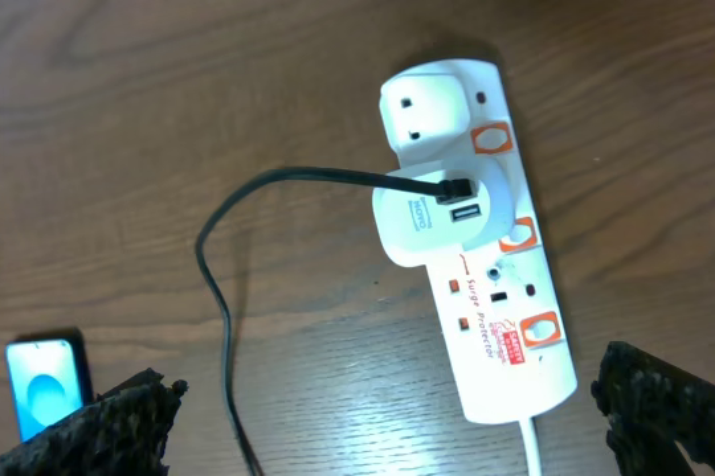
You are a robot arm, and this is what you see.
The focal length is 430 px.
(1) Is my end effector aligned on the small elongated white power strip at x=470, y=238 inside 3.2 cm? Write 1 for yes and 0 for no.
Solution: 0
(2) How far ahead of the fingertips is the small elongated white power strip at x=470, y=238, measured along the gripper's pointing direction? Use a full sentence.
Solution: Counting only the direction the gripper points, the small elongated white power strip at x=470, y=238 is ahead of the jaw tips by 11.6 cm.
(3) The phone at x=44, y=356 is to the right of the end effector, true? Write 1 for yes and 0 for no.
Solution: 0
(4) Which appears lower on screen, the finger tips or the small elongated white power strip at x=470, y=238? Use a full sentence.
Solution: In the 2D image, the finger tips appear lower than the small elongated white power strip at x=470, y=238.
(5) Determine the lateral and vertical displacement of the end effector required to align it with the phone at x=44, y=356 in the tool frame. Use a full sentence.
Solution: The in-plane displacement from the gripper axis to the phone at x=44, y=356 amounts to 26.0 cm left and 15.9 cm down.
